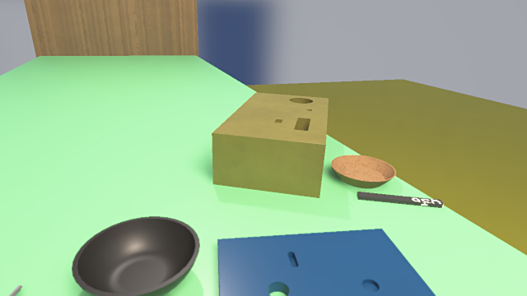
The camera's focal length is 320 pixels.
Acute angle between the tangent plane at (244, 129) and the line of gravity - 90°
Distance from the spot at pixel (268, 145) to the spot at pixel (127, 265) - 162 millimeters
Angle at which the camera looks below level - 22°
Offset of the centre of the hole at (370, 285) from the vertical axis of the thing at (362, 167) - 178 millimeters
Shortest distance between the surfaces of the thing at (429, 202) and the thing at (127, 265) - 176 millimeters
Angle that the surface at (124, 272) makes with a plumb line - 90°
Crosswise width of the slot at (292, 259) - 5 millimeters
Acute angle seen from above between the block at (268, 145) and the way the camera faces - 10°
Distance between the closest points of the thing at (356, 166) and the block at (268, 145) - 10 millimeters
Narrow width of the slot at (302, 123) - 15 millimeters
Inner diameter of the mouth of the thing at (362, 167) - 69 millimeters
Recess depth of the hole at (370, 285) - 3 millimeters
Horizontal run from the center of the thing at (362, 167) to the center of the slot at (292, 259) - 176 millimeters
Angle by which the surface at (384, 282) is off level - 0°
